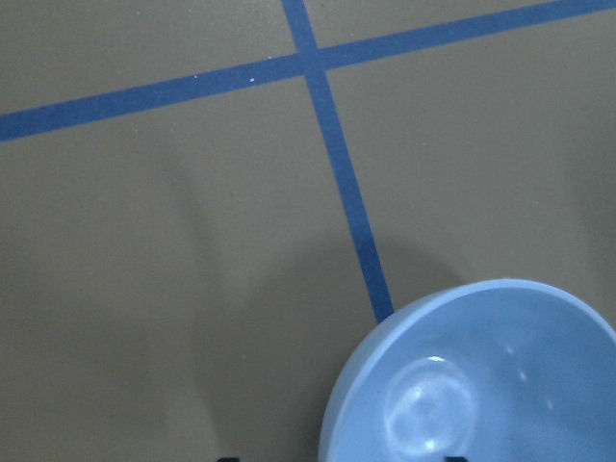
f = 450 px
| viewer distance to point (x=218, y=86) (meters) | 0.190 |
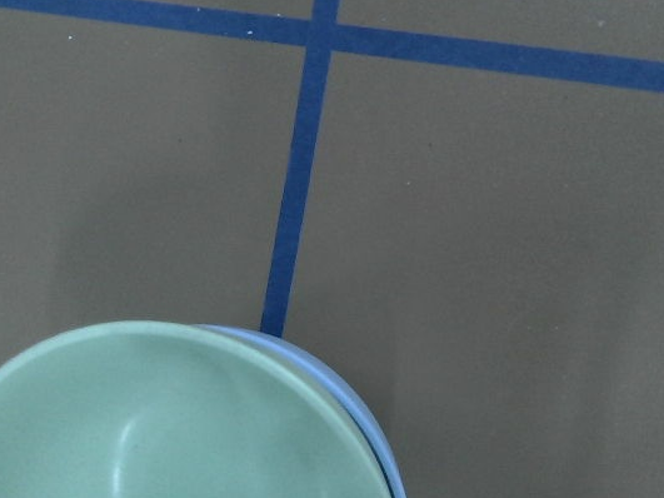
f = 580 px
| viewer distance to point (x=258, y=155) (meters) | 0.229 |
